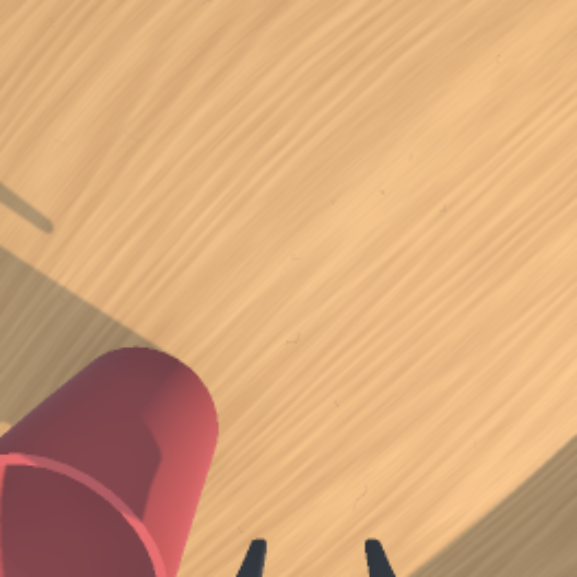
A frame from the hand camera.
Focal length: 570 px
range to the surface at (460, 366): 9 in
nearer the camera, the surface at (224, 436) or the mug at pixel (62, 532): The mug at pixel (62, 532)
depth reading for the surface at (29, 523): 7 in
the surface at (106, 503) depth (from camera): 9 in
